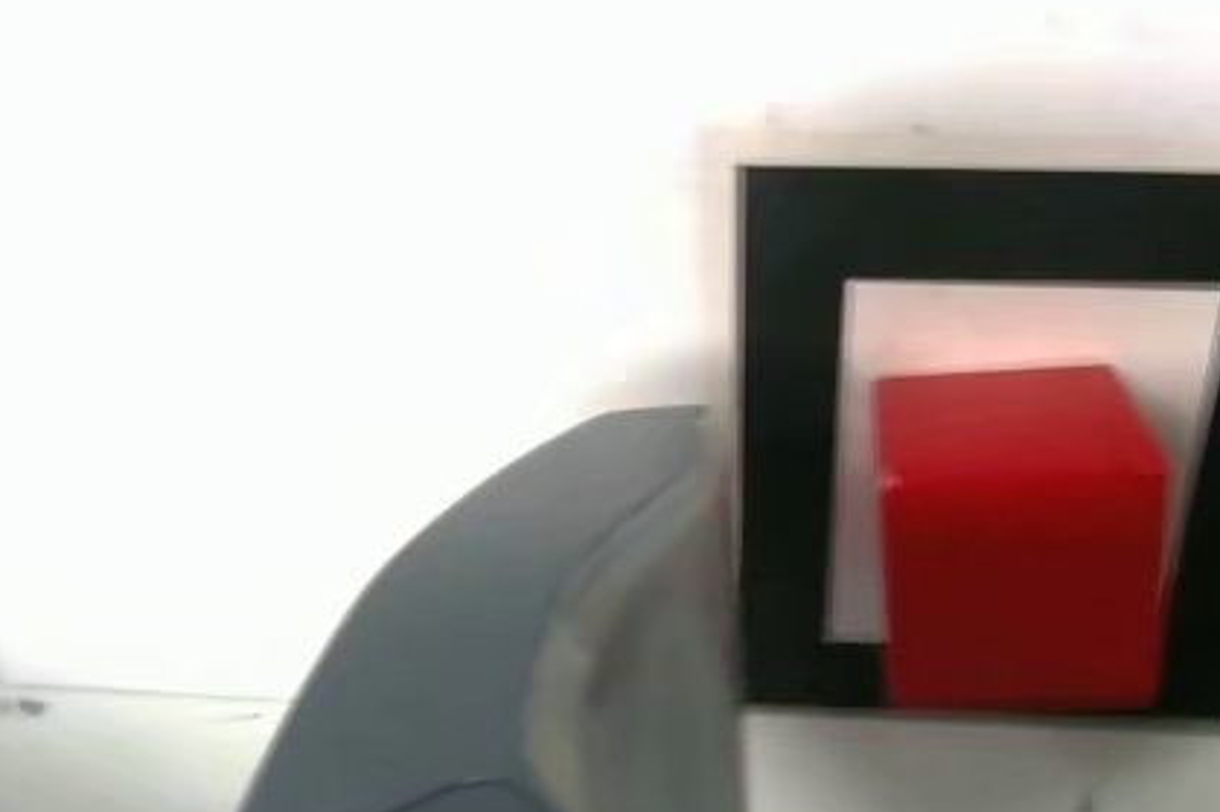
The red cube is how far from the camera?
I'd estimate 16.1 cm.
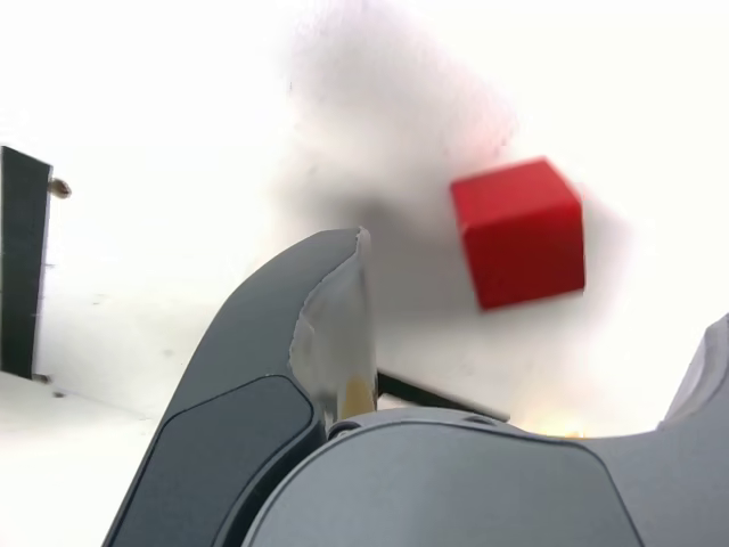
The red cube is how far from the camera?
I'd estimate 14.7 cm.
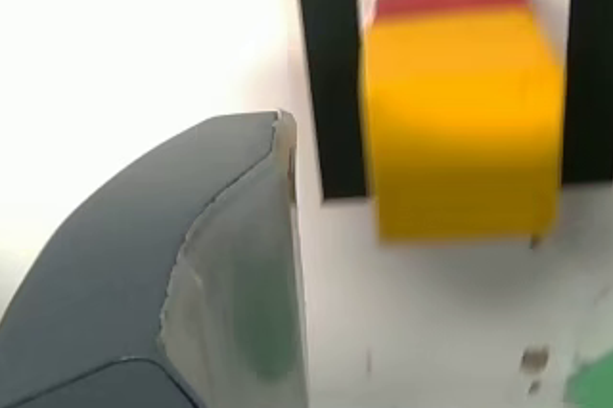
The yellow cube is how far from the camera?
I'd estimate 15.6 cm.
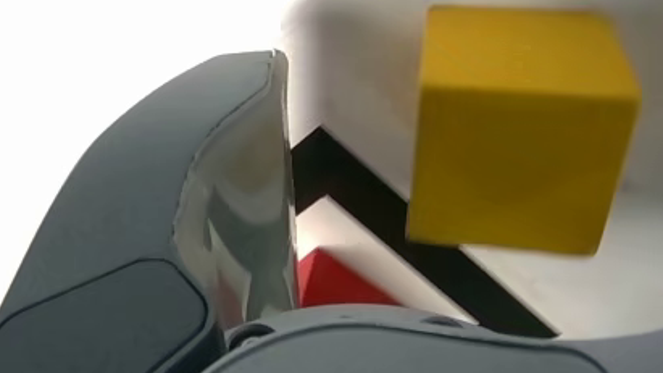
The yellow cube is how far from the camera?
I'd estimate 11.6 cm.
